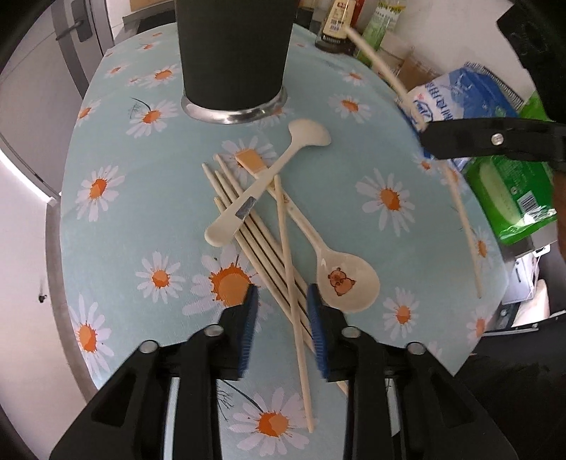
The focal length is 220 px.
Q1. What's the 3D distance the dark utensil cup at pixel 234,53 to the plain cream spoon at pixel 269,177? Use a full sentence.
A1. The estimated distance from the plain cream spoon at pixel 269,177 to the dark utensil cup at pixel 234,53 is 0.110 m.

Q2. Which is the more faraway one, the bear-print spoon at pixel 343,280 or pixel 390,78? Use a full sentence.
A2. Looking at the bear-print spoon at pixel 343,280 and pixel 390,78, the one further back is the bear-print spoon at pixel 343,280.

Q3. From where this photo was taken, how far away is the plain cream spoon at pixel 269,177? Use a full sentence.
A3. The z-distance from the camera to the plain cream spoon at pixel 269,177 is 0.157 m.

